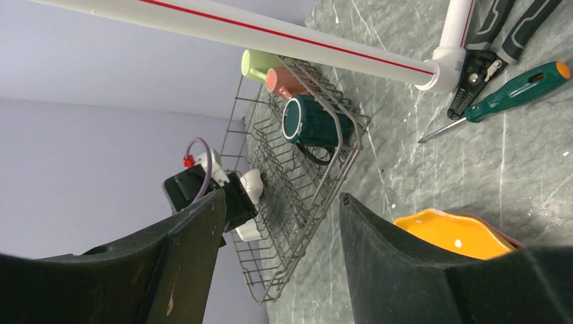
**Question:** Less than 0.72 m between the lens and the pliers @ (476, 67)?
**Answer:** yes

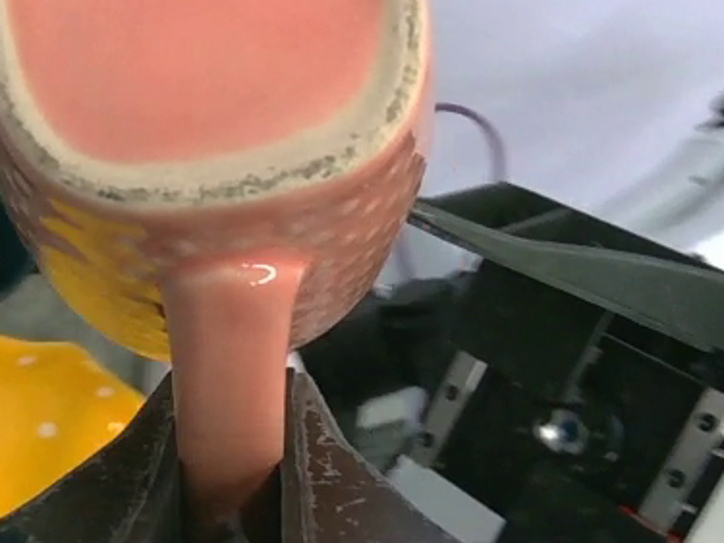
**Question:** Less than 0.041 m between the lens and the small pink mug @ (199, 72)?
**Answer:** no

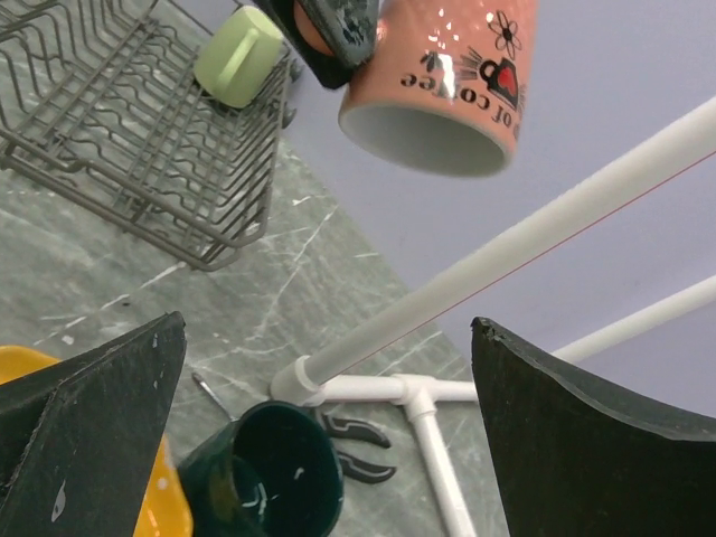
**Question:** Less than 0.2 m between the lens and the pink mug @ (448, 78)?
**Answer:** yes

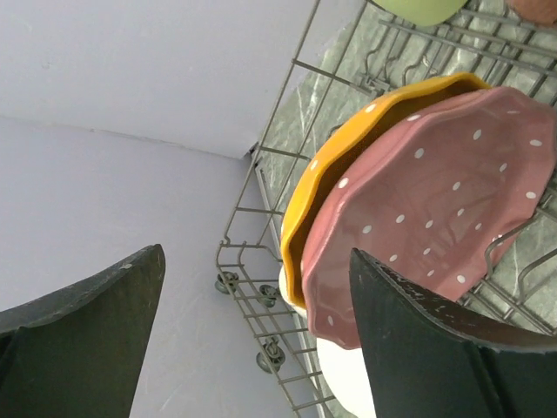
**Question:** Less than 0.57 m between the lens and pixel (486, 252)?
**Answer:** yes

